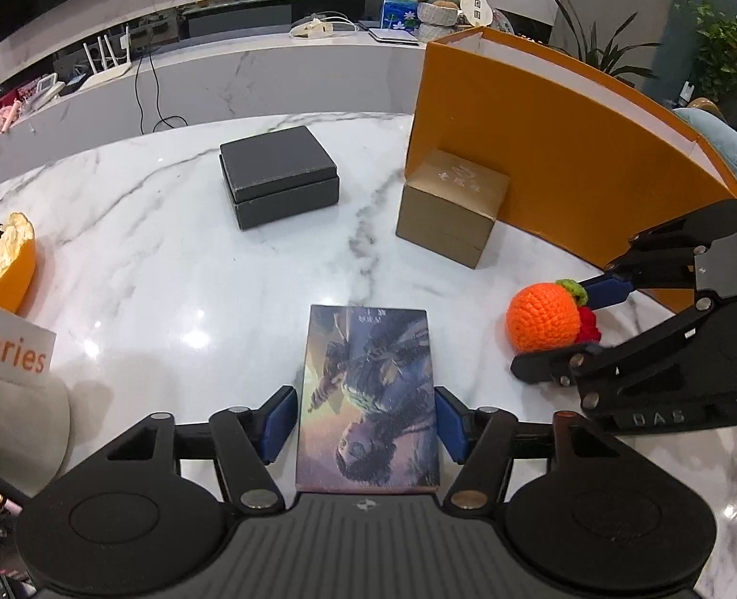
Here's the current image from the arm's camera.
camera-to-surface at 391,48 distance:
95 cm
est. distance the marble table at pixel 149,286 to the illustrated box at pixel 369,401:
16 cm
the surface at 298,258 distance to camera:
22 cm
